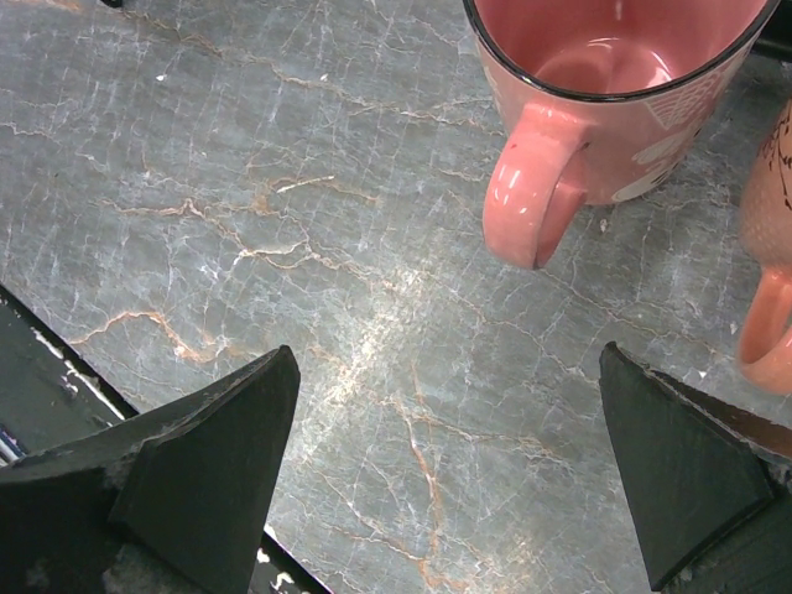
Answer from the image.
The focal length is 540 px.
Operator: Does the pink cup @ (610,71) appear on the left or right relative to the tool tip? Tell me briefly.
Robot: Should be right.
Operator: How far forward, along the gripper's axis, is the pink cup @ (610,71) from the tips of the jaws? Tell me briefly.
Robot: The pink cup @ (610,71): 159mm.
